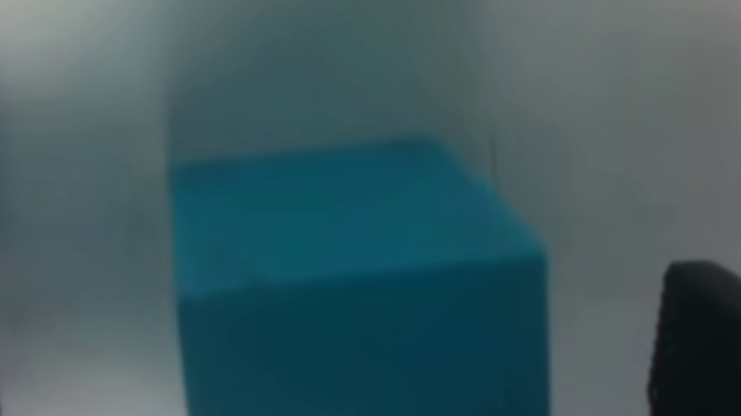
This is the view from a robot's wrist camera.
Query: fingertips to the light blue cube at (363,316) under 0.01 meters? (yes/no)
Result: no
